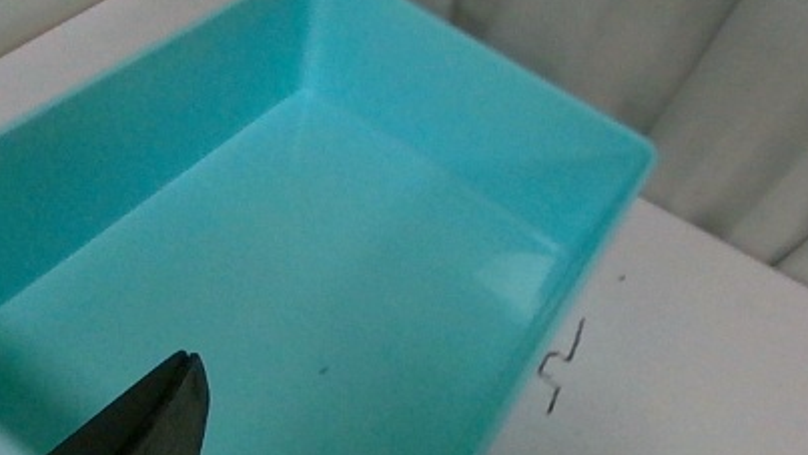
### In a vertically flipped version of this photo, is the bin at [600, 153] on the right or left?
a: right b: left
a

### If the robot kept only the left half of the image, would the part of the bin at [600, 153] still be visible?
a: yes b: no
b

